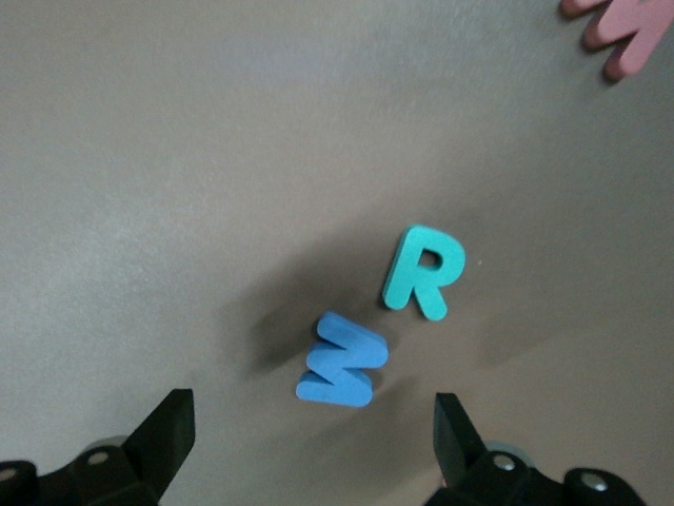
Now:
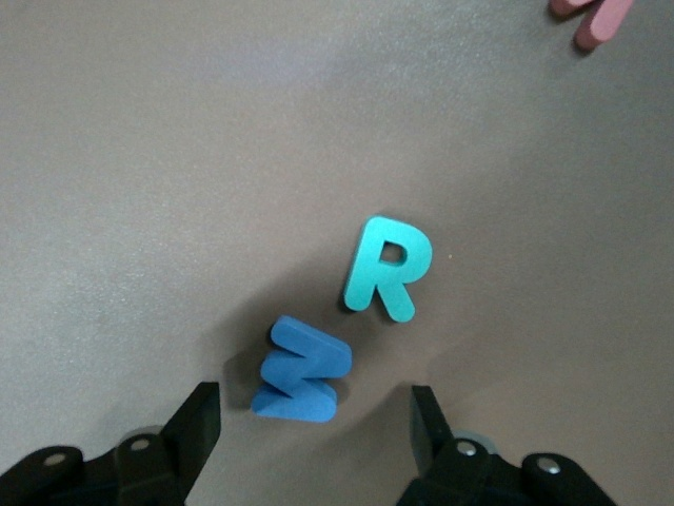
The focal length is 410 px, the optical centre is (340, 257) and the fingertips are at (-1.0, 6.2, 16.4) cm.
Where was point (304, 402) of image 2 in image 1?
[344, 388]
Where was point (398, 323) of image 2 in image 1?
[432, 321]
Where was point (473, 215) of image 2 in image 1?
[502, 225]
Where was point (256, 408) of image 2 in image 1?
[300, 393]
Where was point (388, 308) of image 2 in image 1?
[423, 308]
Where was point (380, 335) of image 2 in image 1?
[415, 331]
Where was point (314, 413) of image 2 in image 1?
[352, 398]
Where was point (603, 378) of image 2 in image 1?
[614, 377]
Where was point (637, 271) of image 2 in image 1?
[649, 280]
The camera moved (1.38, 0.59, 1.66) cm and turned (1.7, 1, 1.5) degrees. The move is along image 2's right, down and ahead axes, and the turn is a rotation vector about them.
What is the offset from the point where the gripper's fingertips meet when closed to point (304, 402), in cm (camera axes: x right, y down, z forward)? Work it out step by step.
In image 1: (344, 388)
Lens distortion: small
Corrected for the turn = (344, 388) rotated by (-1.7, -1, -1.5) degrees = (340, 401)
Shift in x = 340 − 304 = 36 px
Pixels from centre = 340 − 340 = 0 px
Depth = (focal length × move right − pixels from centre × move ahead) ÷ shift = (410 × 1.38 − 0 × 1.66) ÷ 36 = (565.8 − 0) ÷ 36 = 565.8 ÷ 36 = 15.7 cm
Right of the camera = (x − centre x) × depth ÷ focal length = (304 − 340) × 15.7 ÷ 410 = -1.4 cm
Down from the camera = (y − centre y) × depth ÷ focal length = (402 − 257) × 15.7 ÷ 410 = 5.6 cm
From the fingertips = (right, down, depth) − fingertips = (-1.4, 5.6, 15.7) − (-1.0, 6.2, 16.4) = (-0.4, -0.6, -0.7) cm
Between the fingers? yes
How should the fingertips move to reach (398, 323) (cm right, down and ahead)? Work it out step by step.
In image 1: (432, 321)
Lens distortion: small
Corrected for the turn = (432, 321) rotated by (-1.7, -1, -1.5) degrees = (427, 331)
Shift in x = 427 − 398 = 29 px
Pixels from centre = 427 − 340 = 87 px
Depth = (focal length × move right − pixels from centre × move ahead) ÷ shift = (410 × 1.38 − 87 × 1.66) ÷ 29 = (565.8 − 144.42) ÷ 29 = 421.38 ÷ 29 = 14.5 cm
Right of the camera = (x − centre x) × depth ÷ focal length = (398 − 340) × 14.5 ÷ 410 = 2.1 cm
Down from the camera = (y − centre y) × depth ÷ focal length = (323 − 257) × 14.5 ÷ 410 = 2.3 cm
From the fingertips = (right, down, depth) − fingertips = (2.1, 2.3, 14.5) − (-1.0, 6.2, 16.4) = (3.1, -3.9, -1.9) cm
Between the fingers? no
